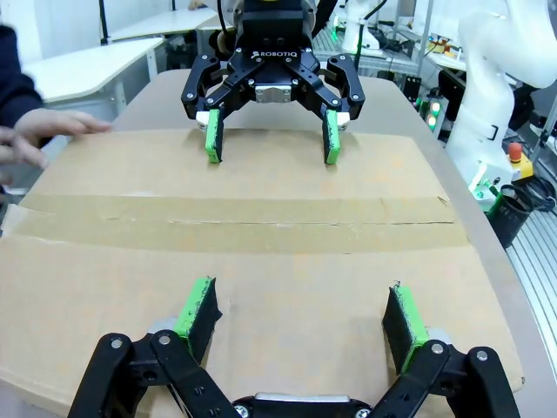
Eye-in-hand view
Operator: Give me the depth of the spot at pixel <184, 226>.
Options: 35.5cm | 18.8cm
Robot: 18.8cm
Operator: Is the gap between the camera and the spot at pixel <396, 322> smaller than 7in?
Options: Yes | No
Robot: Yes
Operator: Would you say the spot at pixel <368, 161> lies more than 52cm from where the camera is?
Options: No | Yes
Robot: No
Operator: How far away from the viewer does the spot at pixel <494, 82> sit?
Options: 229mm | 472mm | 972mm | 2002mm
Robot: 472mm
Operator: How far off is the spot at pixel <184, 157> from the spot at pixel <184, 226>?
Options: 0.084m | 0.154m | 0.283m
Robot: 0.084m
